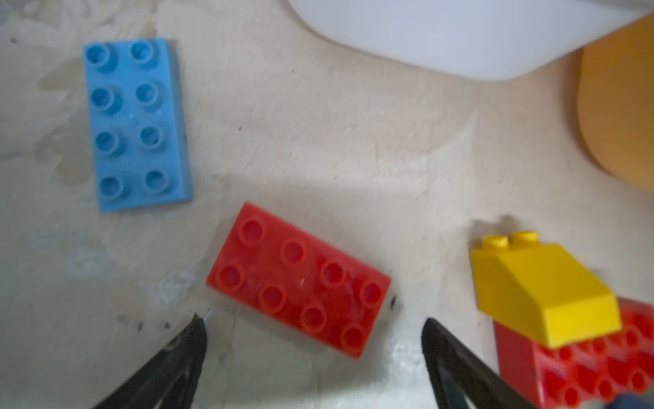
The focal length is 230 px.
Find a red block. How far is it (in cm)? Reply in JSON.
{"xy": [583, 368], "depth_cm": 9.6}
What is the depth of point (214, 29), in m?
0.106
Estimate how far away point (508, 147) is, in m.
0.120
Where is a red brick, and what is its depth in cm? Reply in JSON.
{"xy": [299, 279], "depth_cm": 8.8}
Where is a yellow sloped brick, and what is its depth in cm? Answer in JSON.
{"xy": [542, 290], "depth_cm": 8.8}
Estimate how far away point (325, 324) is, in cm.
8.6
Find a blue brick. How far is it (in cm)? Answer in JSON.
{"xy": [136, 123], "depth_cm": 9.1}
